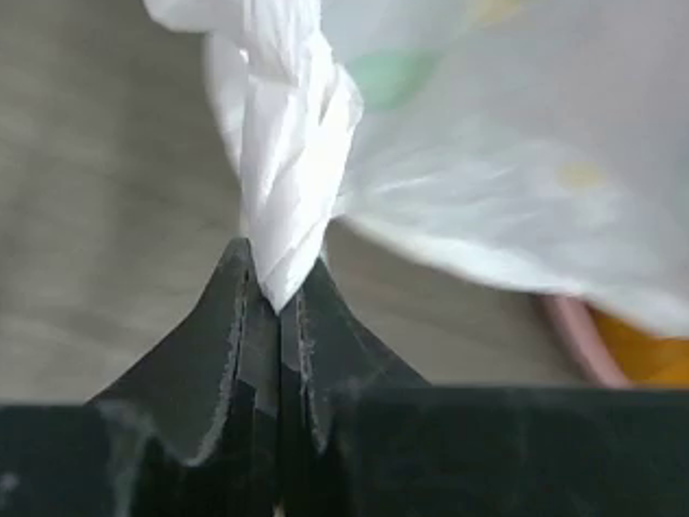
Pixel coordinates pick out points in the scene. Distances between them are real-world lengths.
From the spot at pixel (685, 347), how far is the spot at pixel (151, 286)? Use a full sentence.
From the spot at pixel (685, 347) to the spot at pixel (151, 286) it is 22.8 centimeters.
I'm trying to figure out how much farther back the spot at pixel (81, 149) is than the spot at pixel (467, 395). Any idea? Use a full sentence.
How much farther the spot at pixel (81, 149) is than the spot at pixel (467, 395) from the camera: 22.9 centimeters.
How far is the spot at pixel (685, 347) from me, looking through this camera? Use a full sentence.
The distance from the camera to the spot at pixel (685, 347) is 37.2 centimeters.
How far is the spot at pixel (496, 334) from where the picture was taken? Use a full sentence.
The z-distance from the camera to the spot at pixel (496, 334) is 37.8 centimeters.
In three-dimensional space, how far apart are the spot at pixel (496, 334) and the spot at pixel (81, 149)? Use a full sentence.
The spot at pixel (496, 334) and the spot at pixel (81, 149) sit about 19.7 centimeters from each other.
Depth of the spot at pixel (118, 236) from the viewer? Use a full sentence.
From the viewpoint of this photo, the spot at pixel (118, 236) is 27.0 centimeters away.
